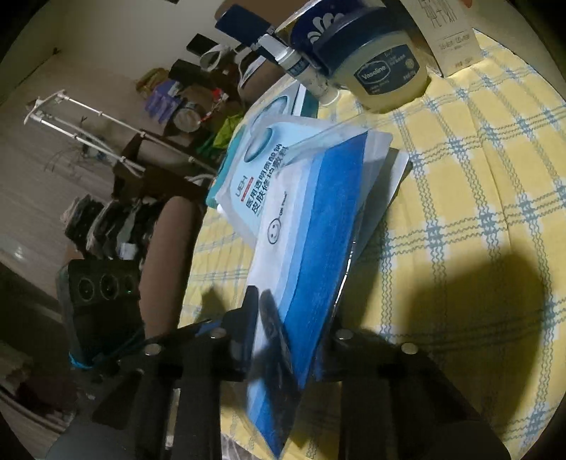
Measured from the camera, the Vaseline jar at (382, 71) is 0.10 m away.
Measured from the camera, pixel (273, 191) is 0.15 m away.
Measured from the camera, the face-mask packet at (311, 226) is 0.11 m away.
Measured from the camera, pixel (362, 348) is 0.07 m away.
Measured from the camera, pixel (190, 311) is 0.28 m away.
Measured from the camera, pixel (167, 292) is 0.67 m away.
